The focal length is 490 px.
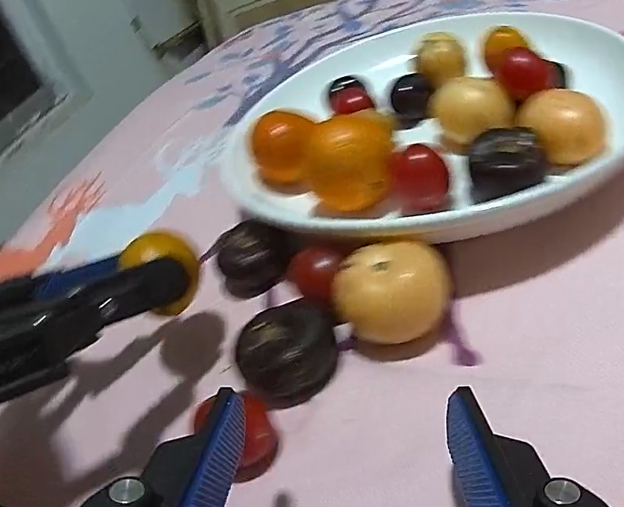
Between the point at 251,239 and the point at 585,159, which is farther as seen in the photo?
the point at 251,239

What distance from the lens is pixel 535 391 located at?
14.4cm

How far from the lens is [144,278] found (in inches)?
6.80

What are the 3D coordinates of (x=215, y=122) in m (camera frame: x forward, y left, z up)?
(0.446, 0.093, 0.125)

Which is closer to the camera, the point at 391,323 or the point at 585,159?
the point at 391,323

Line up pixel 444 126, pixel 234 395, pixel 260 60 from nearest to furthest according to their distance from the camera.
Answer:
pixel 234 395
pixel 444 126
pixel 260 60

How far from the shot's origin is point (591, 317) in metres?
0.154

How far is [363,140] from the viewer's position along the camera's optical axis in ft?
0.700

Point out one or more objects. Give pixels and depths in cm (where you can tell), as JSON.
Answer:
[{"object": "dark fruit", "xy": [286, 350], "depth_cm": 17.4}, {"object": "small red tomato", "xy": [255, 433]}]

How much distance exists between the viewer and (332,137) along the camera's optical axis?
216 mm

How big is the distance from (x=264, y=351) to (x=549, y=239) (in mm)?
127

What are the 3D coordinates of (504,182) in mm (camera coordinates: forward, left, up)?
(189, -80, 30)

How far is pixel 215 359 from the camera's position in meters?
0.216

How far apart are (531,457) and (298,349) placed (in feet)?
0.331

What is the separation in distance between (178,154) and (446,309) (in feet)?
1.024

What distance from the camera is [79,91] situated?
53.16 inches

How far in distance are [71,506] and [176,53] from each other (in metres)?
1.691

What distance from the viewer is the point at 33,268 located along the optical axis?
1.230 ft
